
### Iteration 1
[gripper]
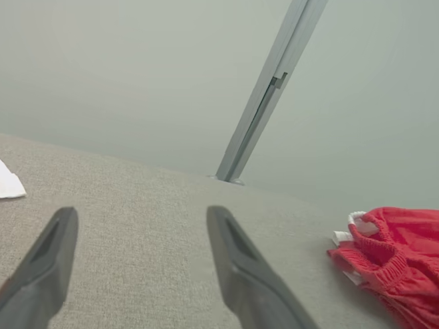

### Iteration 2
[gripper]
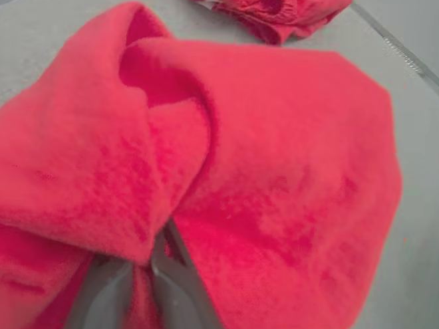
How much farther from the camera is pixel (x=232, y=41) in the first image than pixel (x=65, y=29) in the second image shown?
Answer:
0.378 metres
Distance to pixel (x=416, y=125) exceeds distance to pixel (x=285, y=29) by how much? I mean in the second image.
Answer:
0.086 metres
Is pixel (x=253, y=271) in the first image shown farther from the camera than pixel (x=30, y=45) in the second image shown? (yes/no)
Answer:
no
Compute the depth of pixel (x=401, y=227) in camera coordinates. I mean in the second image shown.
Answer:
0.367 metres
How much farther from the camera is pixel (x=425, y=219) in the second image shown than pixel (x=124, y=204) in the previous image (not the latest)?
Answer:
0.077 metres
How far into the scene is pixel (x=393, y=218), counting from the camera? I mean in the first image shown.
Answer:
0.363 metres
